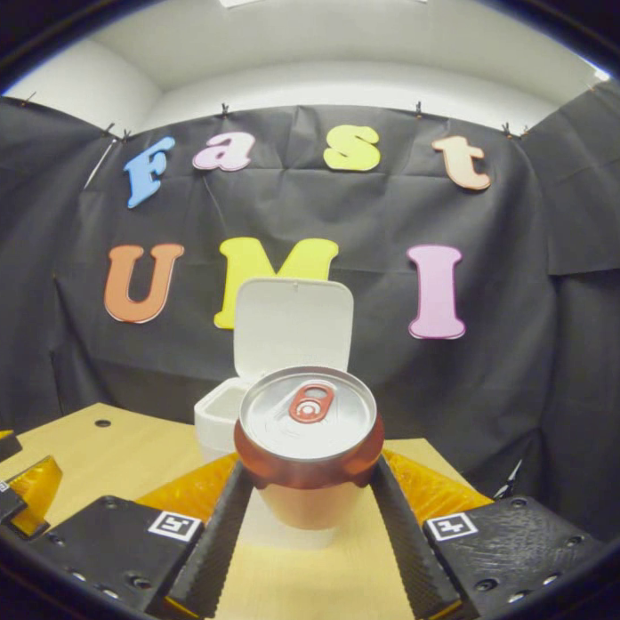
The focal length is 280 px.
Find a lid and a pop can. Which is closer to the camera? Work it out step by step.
Lid: pixel (292, 310), depth ≈ 45.4 cm
Pop can: pixel (308, 426), depth ≈ 10.5 cm
Comparison: 10.5 < 45.4
Closer: pop can
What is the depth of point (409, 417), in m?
0.775
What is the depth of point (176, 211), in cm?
80.3
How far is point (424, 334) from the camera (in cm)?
74.2
